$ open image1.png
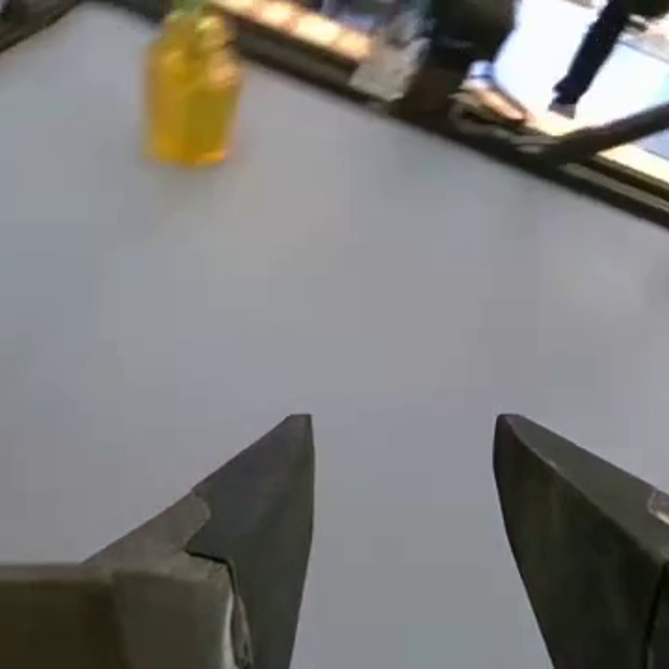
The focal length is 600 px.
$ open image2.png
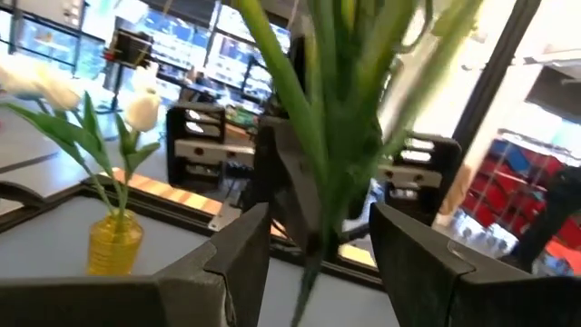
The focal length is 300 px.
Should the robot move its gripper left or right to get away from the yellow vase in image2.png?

Right

